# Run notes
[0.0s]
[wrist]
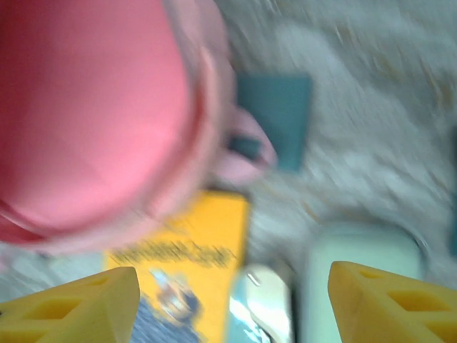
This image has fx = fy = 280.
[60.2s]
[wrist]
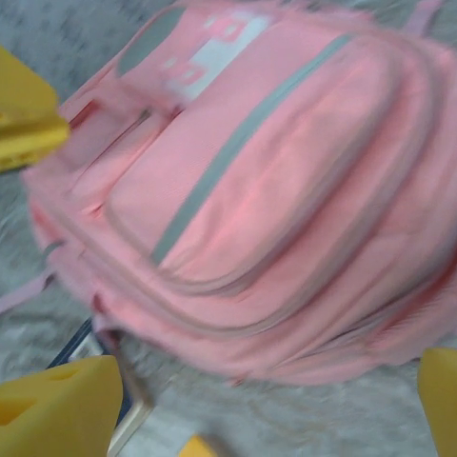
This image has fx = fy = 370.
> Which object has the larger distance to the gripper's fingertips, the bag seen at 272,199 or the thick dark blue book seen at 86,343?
The thick dark blue book
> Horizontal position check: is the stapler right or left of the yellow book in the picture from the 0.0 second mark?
Right
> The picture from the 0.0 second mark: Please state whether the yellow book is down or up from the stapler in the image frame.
Up
